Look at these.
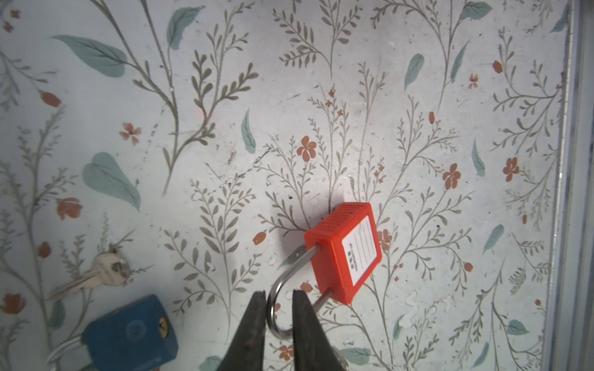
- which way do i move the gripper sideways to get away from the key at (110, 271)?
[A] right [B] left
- [A] right
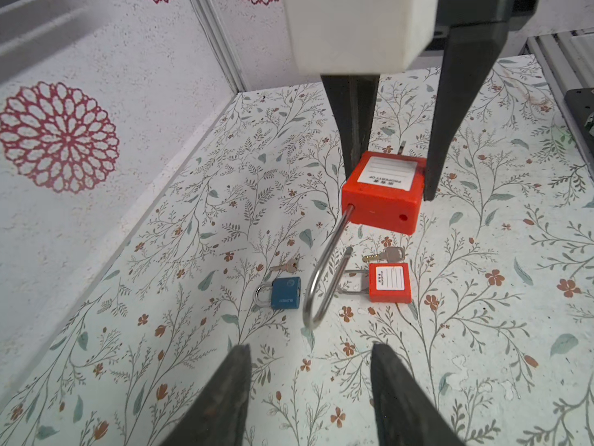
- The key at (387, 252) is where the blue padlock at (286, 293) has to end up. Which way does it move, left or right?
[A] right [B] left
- [A] right
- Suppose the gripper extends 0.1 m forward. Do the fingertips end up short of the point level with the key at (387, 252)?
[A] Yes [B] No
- [A] Yes
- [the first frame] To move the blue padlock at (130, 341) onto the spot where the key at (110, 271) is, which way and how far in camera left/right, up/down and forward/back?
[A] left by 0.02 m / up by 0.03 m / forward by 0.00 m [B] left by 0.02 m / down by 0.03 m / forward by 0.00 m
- [A] left by 0.02 m / up by 0.03 m / forward by 0.00 m
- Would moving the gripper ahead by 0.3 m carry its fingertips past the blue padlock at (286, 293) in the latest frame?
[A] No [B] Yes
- [B] Yes
